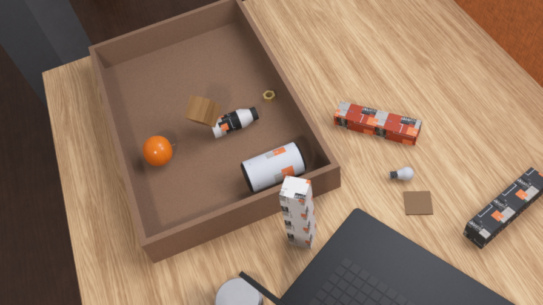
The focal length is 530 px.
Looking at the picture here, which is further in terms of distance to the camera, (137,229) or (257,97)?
(257,97)

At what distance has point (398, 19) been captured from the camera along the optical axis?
52.85 inches

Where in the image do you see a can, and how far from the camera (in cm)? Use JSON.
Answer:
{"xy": [273, 166], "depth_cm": 104.5}

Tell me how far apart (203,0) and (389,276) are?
7.133 ft

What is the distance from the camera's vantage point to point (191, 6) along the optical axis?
2754 millimetres

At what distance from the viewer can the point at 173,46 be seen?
138.4cm

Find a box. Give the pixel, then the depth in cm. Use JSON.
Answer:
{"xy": [298, 211], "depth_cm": 89.1}

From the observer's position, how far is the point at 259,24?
1397mm

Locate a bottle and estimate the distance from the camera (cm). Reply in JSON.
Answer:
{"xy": [234, 121], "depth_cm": 115.8}

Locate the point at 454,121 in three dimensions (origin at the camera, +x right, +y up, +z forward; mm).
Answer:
(392, 66, 1132)

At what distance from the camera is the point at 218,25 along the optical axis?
4.589ft

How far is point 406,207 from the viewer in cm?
102.2

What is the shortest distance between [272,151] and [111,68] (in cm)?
55.7

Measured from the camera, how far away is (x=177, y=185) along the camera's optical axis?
44.16 inches

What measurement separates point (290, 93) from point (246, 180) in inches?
8.68

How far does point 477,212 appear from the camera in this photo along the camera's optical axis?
1002mm

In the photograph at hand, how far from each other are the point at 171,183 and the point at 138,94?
0.962 ft

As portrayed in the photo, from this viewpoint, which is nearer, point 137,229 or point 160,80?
point 137,229

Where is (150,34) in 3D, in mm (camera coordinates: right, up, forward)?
(-307, 299, 1341)

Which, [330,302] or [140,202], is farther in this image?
[140,202]
